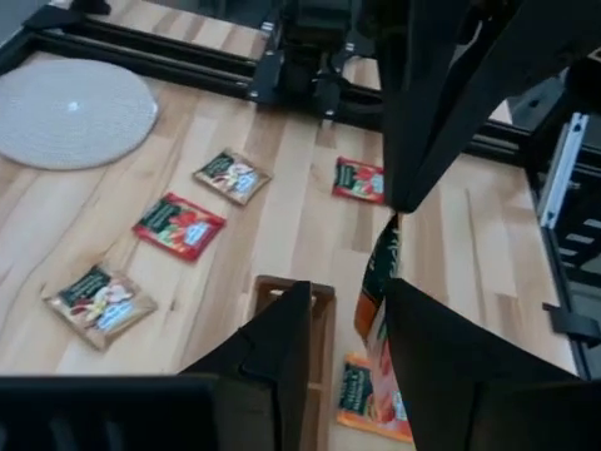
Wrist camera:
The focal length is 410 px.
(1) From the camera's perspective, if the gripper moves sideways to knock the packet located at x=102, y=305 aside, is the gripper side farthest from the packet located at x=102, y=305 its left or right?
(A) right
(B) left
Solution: A
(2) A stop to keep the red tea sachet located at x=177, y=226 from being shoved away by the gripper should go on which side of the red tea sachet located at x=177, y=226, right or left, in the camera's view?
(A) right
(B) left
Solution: B
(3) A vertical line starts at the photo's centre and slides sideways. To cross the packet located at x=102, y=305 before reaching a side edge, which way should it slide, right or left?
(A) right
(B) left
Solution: B
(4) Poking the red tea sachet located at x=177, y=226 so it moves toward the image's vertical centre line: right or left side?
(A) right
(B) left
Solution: B
